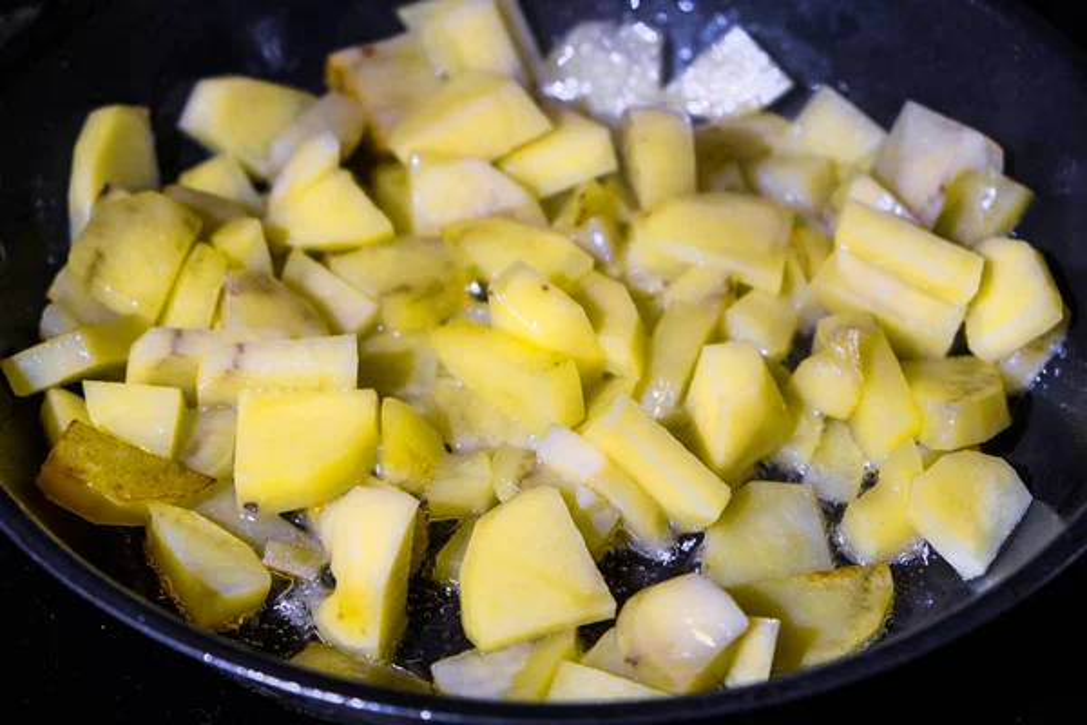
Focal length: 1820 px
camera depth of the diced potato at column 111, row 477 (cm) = 40
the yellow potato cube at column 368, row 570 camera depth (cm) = 38
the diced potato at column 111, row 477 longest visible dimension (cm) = 4
